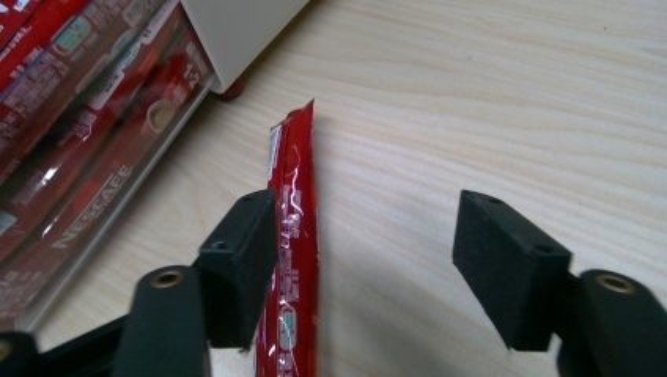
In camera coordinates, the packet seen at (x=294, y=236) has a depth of 13.0 cm.
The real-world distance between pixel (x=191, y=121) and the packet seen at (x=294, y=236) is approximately 9.7 cm.
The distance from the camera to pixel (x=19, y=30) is 11.1 cm.
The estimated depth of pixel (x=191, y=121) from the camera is 18.2 cm.
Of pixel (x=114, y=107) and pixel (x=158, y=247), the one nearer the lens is pixel (x=114, y=107).
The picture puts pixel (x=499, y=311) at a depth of 7.8 cm.
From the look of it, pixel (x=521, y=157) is 15.2 cm from the camera.
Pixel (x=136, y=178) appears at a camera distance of 14.3 cm.
